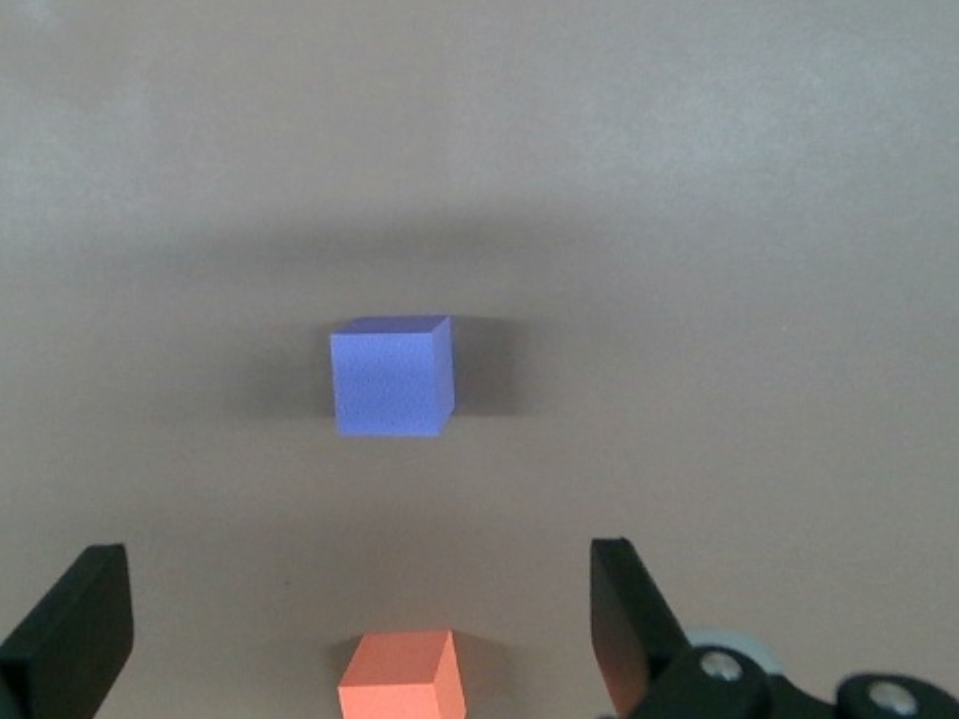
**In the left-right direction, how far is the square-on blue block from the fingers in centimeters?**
Approximately 0.2 cm to the right.

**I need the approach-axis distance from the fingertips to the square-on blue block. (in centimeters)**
About 27.7 cm along the axis.

